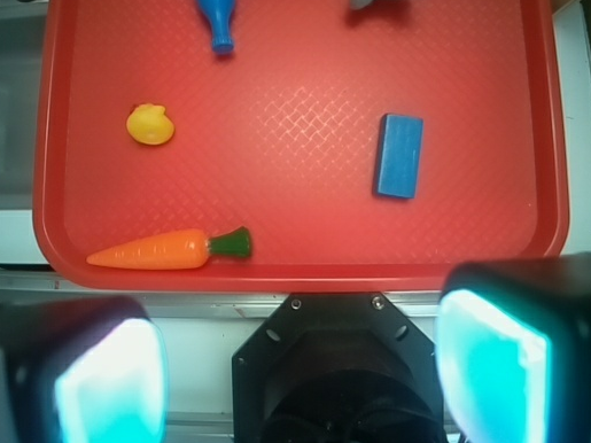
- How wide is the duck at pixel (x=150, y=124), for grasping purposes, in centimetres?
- 3.4 centimetres or so.
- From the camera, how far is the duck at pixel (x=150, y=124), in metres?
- The duck at pixel (x=150, y=124) sits about 0.275 metres away.
